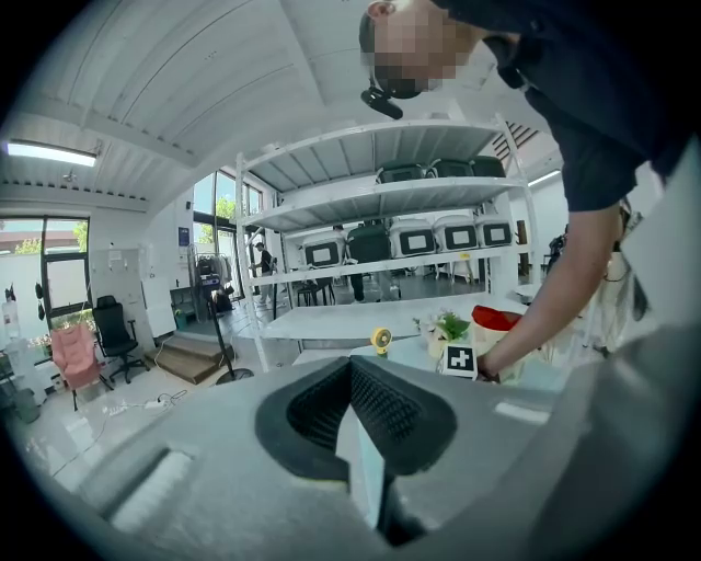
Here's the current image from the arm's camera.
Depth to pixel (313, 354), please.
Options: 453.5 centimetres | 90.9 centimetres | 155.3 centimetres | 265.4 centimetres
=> 155.3 centimetres
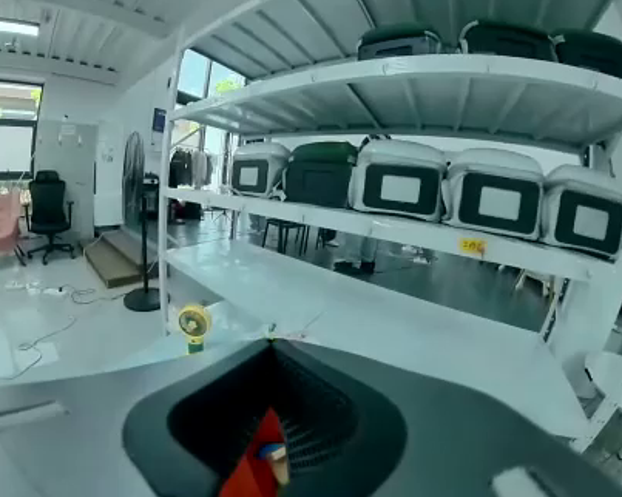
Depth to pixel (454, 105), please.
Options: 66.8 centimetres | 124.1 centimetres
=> 66.8 centimetres
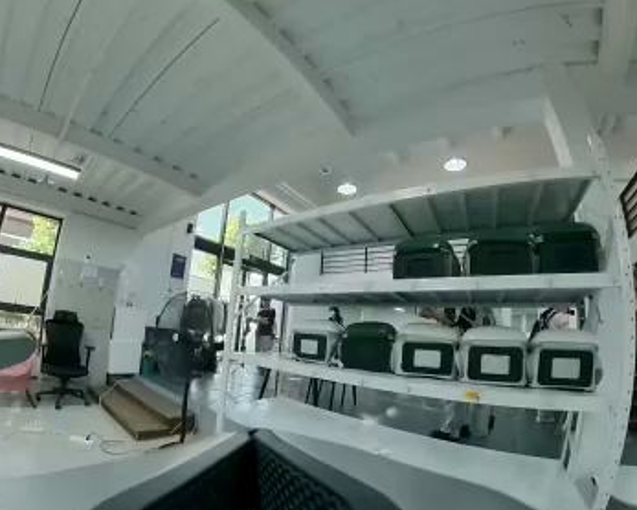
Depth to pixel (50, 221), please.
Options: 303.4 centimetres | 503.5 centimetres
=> 303.4 centimetres
